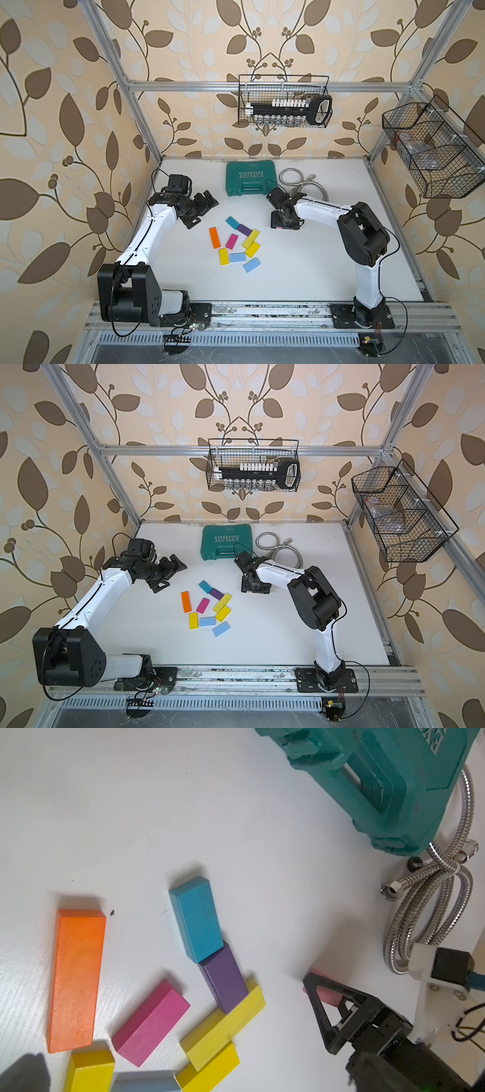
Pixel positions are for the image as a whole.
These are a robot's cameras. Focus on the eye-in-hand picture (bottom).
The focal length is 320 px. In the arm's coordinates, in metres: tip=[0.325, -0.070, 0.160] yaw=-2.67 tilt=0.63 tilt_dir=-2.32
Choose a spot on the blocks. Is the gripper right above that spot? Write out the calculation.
Blocks: at (74, 978)
Going straight down, the gripper lands at: (84, 929)
Error right in the image ~ -0.008 m
Error up in the image ~ -0.029 m
Image right, in the arm's axes = (cos(yaw), sin(yaw)) = (cos(-2.67), sin(-2.67)) = (-0.891, -0.454)
Image up, in the arm's axes = (-sin(yaw), cos(yaw)) = (0.454, -0.891)
Move = error right * image right + error up * image up = -0.008 * (-0.891, -0.454) + (-0.029) * (0.454, -0.891) = (-0.006, 0.029) m
Target = tip + move = (0.325, -0.070) + (-0.006, 0.029) = (0.319, -0.041) m
Length of the move = sqrt((-0.006)**2 + 0.029**2) = 0.030 m
Lined up (within 0.02 m)? 0.030 >= 0.02, so no
